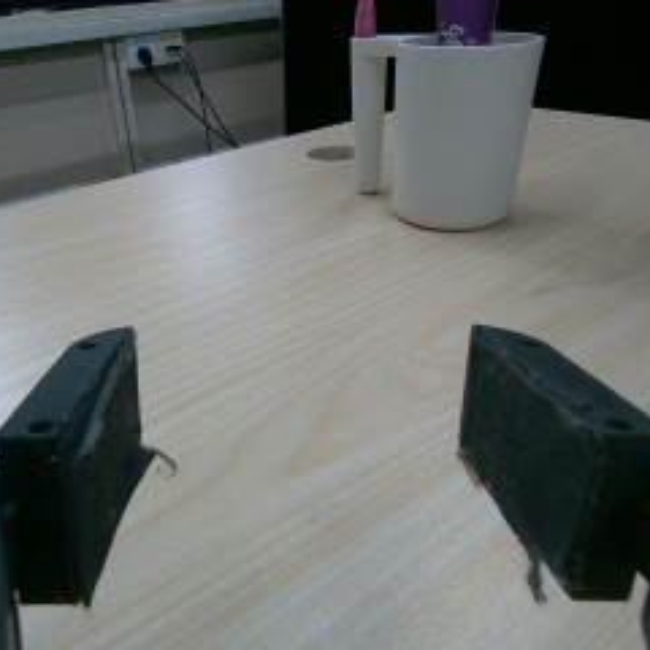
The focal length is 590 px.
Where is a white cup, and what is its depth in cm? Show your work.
Location: (467, 88)
Edges: (446, 48), (451, 229)
Apparent span = √((451 - 446)² + (229 - 48)²) = 181 px
Physical span ≈ 9.5 cm
Distance from the camera = focal length · physical span / apparent span = 590 · 9.5 / 181 = 31.0 cm
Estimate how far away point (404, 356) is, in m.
0.231
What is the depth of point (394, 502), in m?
0.168
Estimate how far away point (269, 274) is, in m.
0.305
